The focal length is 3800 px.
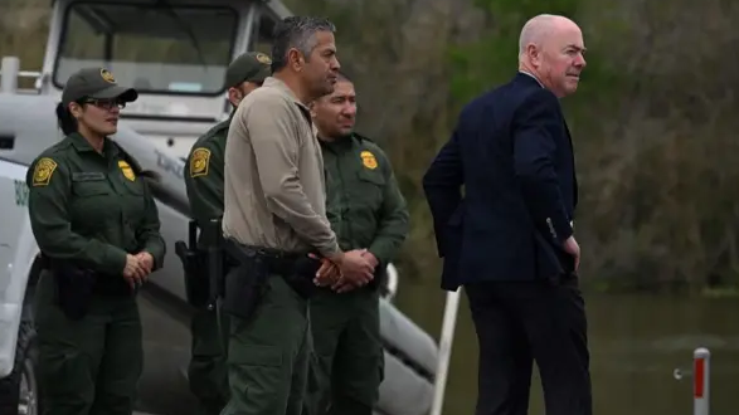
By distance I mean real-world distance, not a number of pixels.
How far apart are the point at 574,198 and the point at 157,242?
246 centimetres

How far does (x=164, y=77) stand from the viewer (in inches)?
998

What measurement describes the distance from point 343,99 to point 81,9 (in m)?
10.4

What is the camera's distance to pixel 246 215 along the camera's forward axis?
13.2 meters

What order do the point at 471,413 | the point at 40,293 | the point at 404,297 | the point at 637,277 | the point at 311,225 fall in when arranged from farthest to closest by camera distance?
the point at 637,277 > the point at 404,297 > the point at 471,413 > the point at 40,293 > the point at 311,225

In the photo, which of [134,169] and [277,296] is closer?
[277,296]

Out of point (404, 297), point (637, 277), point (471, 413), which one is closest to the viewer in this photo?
point (471, 413)

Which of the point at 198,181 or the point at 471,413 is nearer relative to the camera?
the point at 198,181

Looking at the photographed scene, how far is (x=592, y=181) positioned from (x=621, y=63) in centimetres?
280

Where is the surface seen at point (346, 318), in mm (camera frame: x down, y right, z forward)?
(464, -94, 15788)

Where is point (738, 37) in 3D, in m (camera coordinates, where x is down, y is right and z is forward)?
(-2.91, 6.29, 64.70)

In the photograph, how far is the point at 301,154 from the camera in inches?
518

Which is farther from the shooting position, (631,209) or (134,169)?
(631,209)

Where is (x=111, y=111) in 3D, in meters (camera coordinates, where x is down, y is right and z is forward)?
(-0.40, -1.07, 15.66)

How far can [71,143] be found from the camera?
51.0ft

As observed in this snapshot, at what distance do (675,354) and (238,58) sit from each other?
21.3 m

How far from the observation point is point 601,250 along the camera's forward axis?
67066mm

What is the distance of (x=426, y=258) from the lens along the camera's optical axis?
6706 centimetres

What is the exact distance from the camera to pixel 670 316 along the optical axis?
5188cm

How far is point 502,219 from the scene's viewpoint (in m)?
13.9

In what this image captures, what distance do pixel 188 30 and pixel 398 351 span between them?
20.9 feet

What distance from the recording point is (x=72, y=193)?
1544 cm

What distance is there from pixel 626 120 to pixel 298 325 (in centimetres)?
5740
